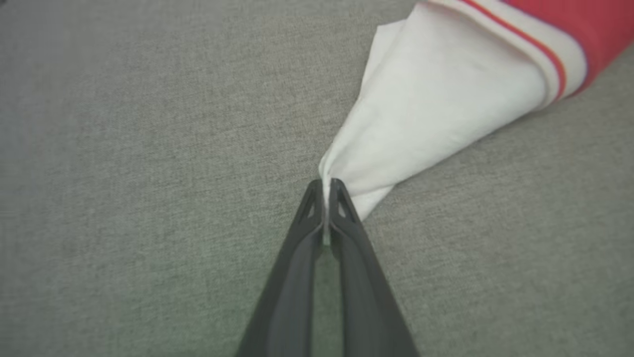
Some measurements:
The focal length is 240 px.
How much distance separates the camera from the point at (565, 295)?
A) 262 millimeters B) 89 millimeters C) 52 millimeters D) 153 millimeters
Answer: B
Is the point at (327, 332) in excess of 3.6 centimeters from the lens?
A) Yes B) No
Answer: A
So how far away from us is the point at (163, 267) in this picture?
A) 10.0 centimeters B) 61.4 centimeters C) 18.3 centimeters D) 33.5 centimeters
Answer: A
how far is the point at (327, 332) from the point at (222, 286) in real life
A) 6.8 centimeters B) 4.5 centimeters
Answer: B
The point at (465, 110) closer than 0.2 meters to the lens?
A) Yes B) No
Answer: A
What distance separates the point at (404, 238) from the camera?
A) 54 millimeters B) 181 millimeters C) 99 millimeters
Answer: C
